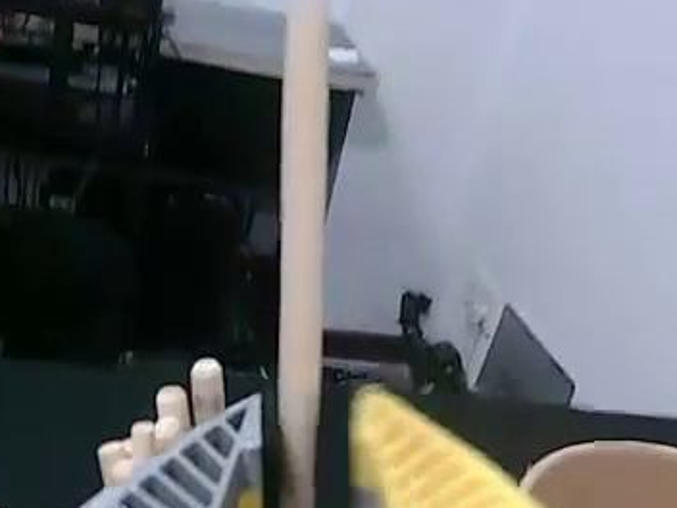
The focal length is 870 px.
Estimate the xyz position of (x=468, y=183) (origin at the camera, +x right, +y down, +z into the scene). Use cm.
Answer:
(27.0, -14.6, 180.6)

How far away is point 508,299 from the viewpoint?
1.562 m

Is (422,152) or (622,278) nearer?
(622,278)

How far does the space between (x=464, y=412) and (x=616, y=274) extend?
0.782 m

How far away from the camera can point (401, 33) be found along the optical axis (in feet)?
5.861

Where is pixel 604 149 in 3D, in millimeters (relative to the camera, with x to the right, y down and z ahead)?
(405, -159, 1321)

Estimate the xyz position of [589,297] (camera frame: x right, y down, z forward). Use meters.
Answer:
(0.382, 0.066, 1.317)

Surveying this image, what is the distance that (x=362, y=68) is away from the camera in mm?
1710

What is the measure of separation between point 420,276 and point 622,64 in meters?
0.736

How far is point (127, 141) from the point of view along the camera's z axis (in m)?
1.443

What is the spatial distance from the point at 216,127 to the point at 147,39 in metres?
0.269

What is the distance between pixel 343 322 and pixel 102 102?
2.667ft

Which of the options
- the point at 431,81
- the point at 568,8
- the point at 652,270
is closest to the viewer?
the point at 652,270

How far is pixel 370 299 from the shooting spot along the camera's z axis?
6.464 feet

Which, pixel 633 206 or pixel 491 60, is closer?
pixel 633 206

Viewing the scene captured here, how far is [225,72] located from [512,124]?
1.759 feet

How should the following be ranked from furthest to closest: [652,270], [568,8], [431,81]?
[431,81]
[568,8]
[652,270]

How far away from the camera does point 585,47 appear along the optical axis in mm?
1408

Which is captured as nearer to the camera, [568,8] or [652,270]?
[652,270]

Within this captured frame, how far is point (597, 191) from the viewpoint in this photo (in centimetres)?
132.5

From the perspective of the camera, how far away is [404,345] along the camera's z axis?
1.939 metres

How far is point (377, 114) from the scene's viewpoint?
1.845 m

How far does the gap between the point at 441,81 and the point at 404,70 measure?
0.270 ft
